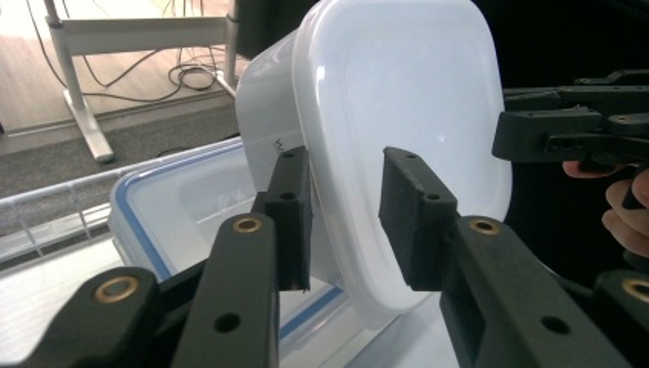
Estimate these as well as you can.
1. For this image, determine the depth of the blue-trimmed lid located at (167, 200). I need it in millimeters. Roughly is fine. Number only.
175
2. For this image, determine the depth of the tub located at (398, 131). I need it in millimeters. Roughly is fine. Number only.
152
3. For this image, determine the depth of the point at (294, 40). I need it in millimeters. Roughly is fine. Number only.
132
4. For this image, determine the depth of the point at (406, 31). I need it in millimeters. Roughly is fine. Number only.
152
